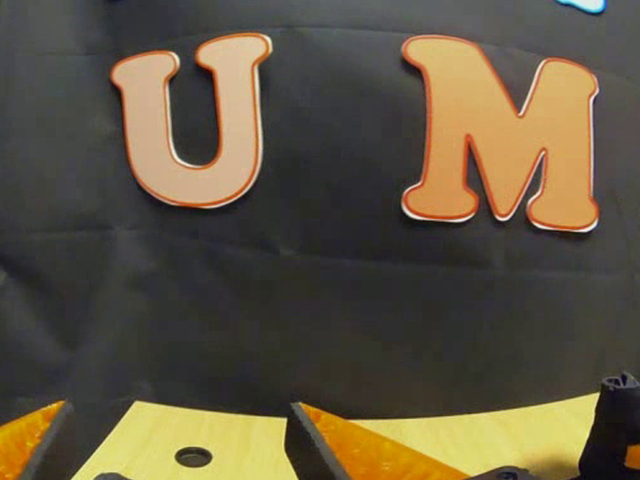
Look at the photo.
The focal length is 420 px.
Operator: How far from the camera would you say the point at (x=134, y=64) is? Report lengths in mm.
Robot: 655 millimetres.
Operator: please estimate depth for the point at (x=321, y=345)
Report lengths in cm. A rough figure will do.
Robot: 67 centimetres.
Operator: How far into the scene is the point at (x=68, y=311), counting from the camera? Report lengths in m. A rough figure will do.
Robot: 0.67 metres.
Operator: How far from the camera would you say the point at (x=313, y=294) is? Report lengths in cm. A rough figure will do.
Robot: 67 centimetres.
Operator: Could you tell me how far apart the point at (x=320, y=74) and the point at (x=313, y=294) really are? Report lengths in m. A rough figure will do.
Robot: 0.42 metres.
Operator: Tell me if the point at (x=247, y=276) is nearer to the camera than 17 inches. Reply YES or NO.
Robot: NO.
